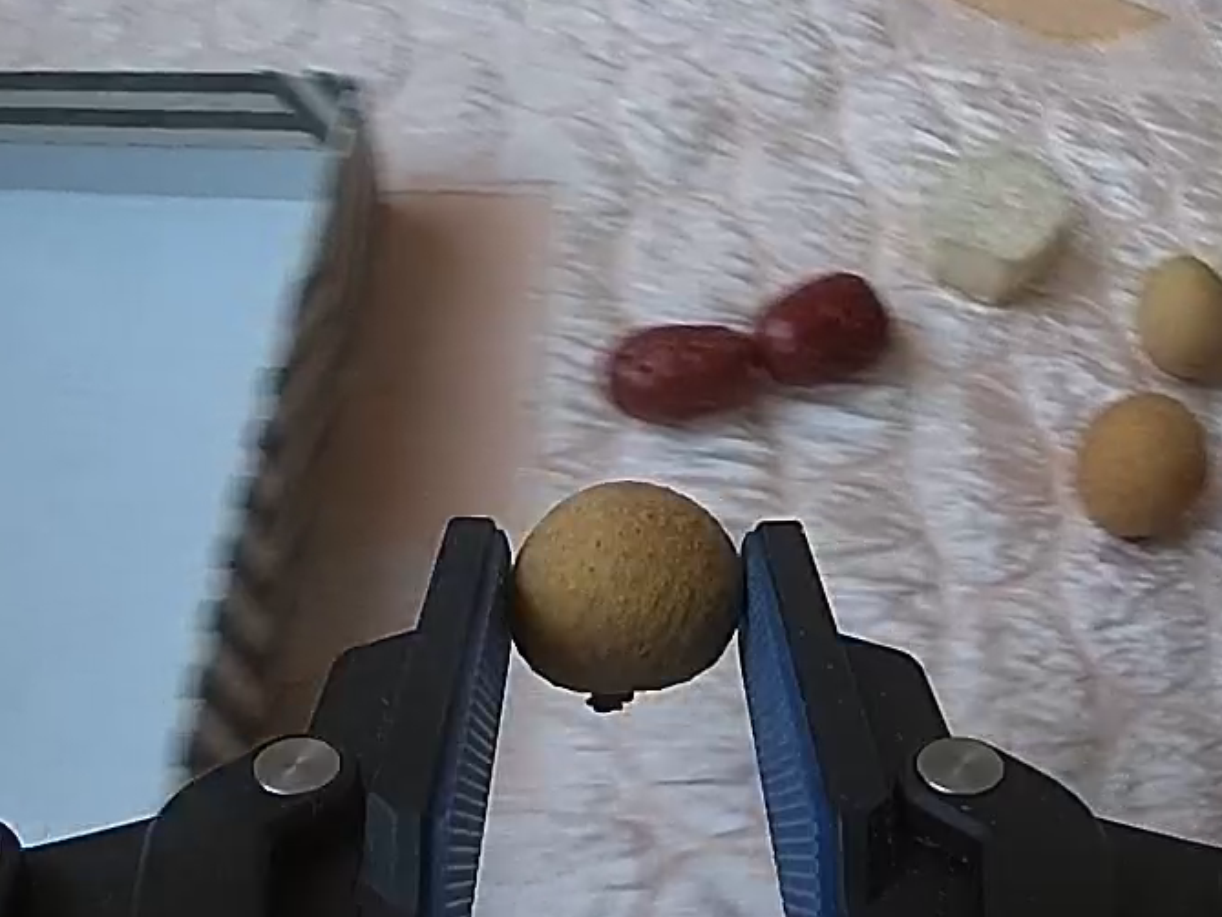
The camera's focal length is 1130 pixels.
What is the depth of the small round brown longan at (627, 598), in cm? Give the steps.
Real size ≈ 2.2 cm
Endpoints: (581, 492), (665, 687)
Size in pixels = √((665 − 581)² + (687 − 492)²) = 212 px
Depth = focal length × real size / size in pixels = 1130 × 2.2 / 212 = 11.7 cm
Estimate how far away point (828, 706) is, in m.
0.087
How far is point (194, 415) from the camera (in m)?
0.209
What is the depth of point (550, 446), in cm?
20.9
